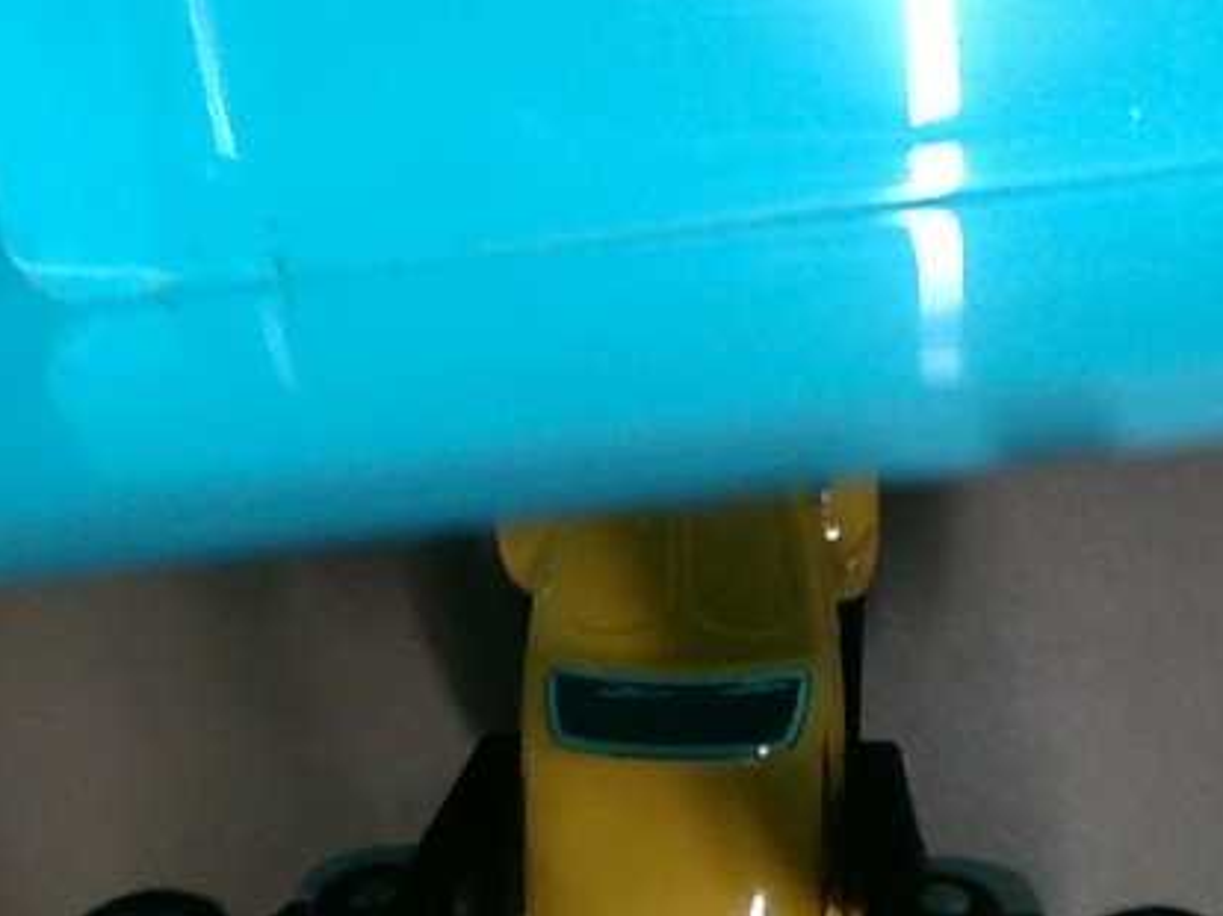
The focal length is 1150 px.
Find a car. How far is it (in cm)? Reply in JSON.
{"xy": [680, 840], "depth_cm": 12.3}
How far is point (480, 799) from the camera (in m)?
0.14
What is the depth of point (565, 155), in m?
0.15
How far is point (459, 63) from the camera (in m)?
0.15
